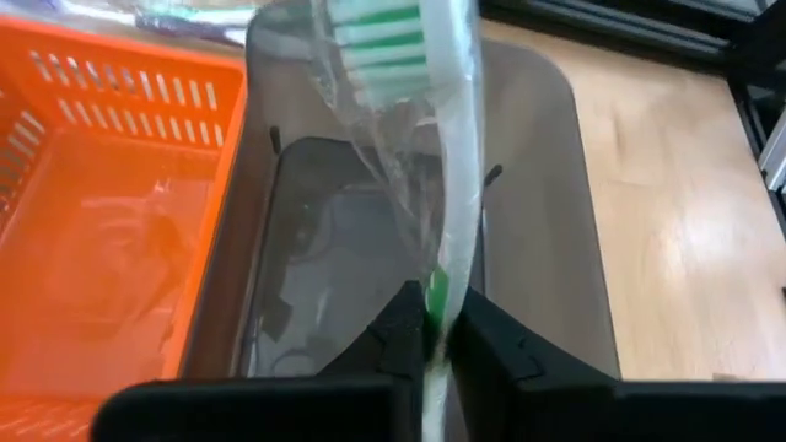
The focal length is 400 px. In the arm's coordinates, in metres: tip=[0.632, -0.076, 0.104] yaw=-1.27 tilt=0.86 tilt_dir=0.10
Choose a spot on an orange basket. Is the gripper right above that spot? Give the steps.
Orange basket: pixel (120, 122)
Spot straight below the gripper: (374, 353)
Error right in the image ≈ -0.133 m
Error up in the image ≈ 0.101 m
Image right, in the arm's axes = (cos(yaw), sin(yaw)) = (cos(-1.27), sin(-1.27)) = (0.296, -0.955)
Image up, in the arm's axes = (-sin(yaw), cos(yaw)) = (0.955, 0.296)
Move = error right × image right + error up × image up = -0.133 × (0.296, -0.955) + 0.101 × (0.955, 0.296) = (0.057, 0.157) m
Goal = tip + move = (0.632, -0.076) + (0.057, 0.157) = (0.689, 0.081) m
Distance to move = √(0.057² + 0.157²) = 0.167 m
Lined up (within 0.02 m)? 0.167 ≥ 0.02, so no
